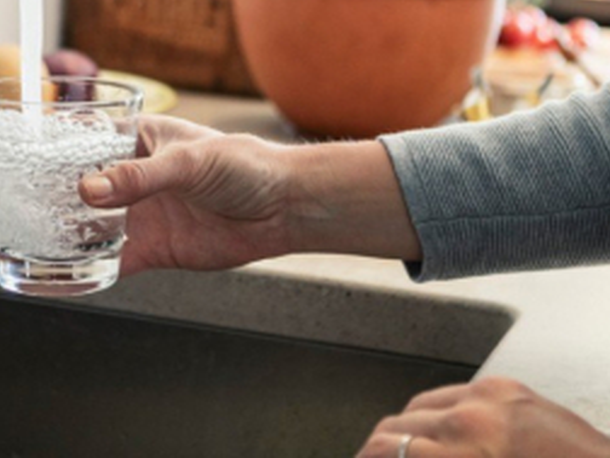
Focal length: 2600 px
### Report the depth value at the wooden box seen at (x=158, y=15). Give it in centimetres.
257.8 centimetres

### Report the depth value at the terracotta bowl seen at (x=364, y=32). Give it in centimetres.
232.2 centimetres

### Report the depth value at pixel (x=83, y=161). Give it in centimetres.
175.0 centimetres

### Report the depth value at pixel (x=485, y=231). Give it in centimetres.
184.0 centimetres

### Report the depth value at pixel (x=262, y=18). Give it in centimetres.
236.5 centimetres

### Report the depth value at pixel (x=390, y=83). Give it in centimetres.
233.8 centimetres

